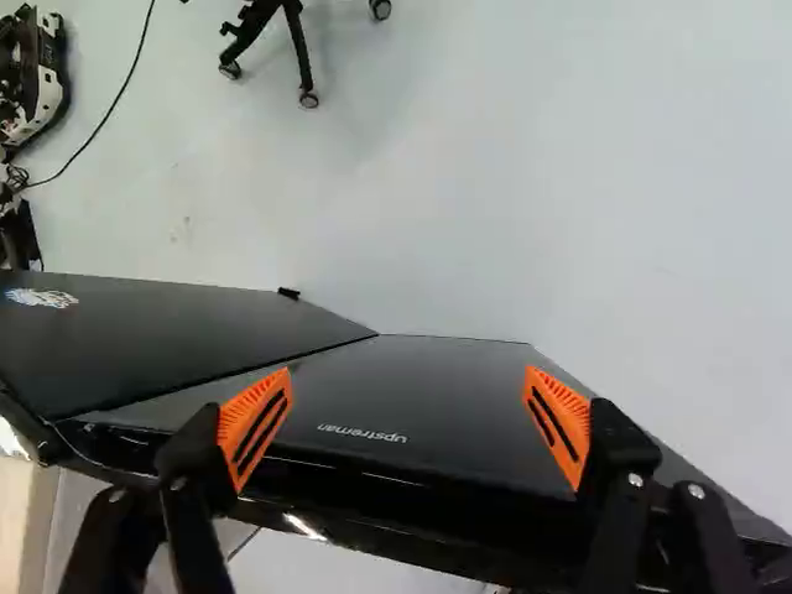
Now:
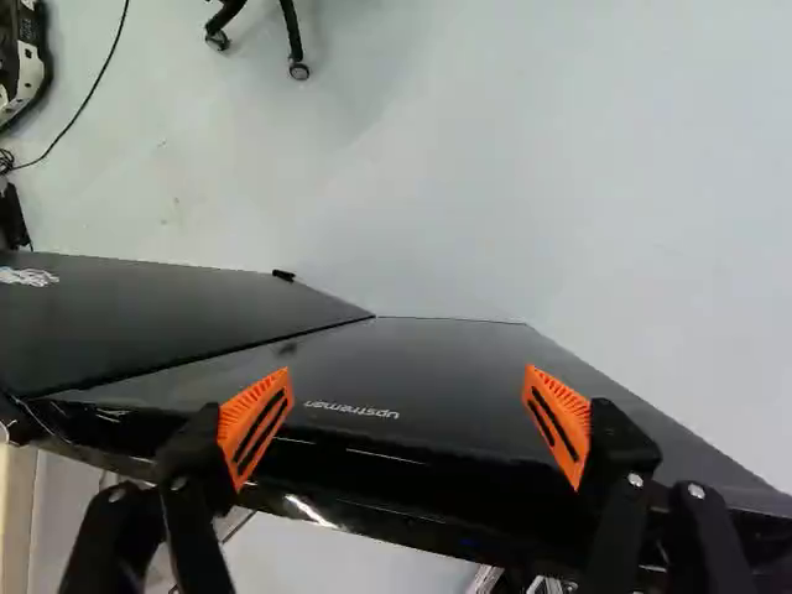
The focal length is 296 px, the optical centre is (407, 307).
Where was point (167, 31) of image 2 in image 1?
[183, 59]
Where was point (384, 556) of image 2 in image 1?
[382, 582]
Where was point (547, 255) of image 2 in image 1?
[547, 277]
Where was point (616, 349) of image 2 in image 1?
[618, 371]
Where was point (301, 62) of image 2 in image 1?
[311, 92]
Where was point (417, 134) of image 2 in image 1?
[421, 160]
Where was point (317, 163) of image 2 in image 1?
[324, 186]
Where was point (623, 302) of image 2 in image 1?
[623, 324]
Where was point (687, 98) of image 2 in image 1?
[682, 128]
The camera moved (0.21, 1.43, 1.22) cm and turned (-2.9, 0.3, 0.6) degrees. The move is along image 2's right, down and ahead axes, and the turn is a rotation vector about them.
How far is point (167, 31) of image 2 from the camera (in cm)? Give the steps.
Match in image 1: (183, 59)
Lens distortion: too large to triangulate
Estimated depth ≈ 115.7 cm
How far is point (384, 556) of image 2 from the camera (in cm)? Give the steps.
Match in image 1: (382, 582)
Lens distortion: small
With the camera's turn undone = (382, 582) rotated by (2.9, -0.3, -0.6) degrees = (384, 556)
Disparity in x = 384 - 384 = 0 px, too small to triangulate
Estimated depth ≈ 99.0 cm
